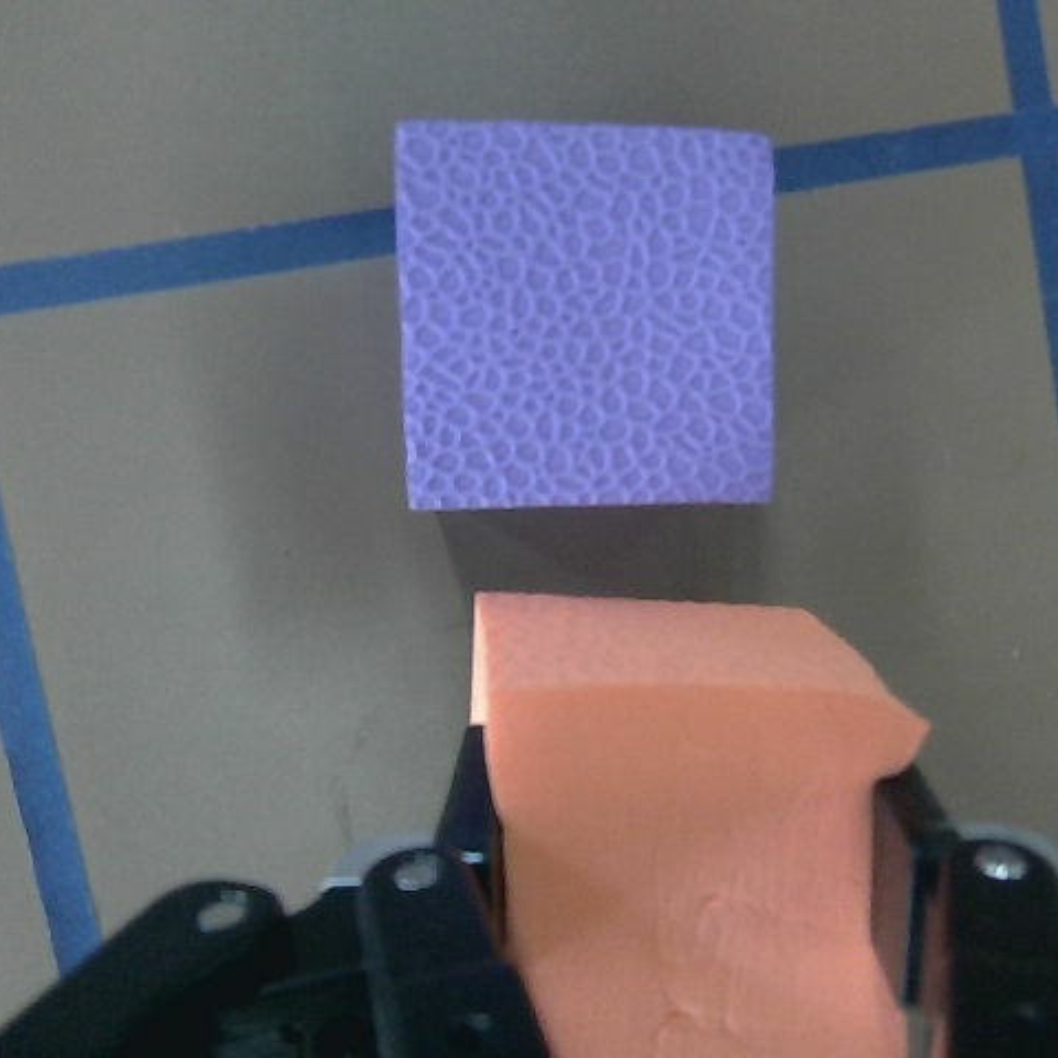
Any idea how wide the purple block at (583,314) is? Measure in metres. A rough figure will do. ~0.06 metres
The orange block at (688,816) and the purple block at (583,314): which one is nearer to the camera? the orange block
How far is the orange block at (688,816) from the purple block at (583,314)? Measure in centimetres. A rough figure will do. ~8 centimetres
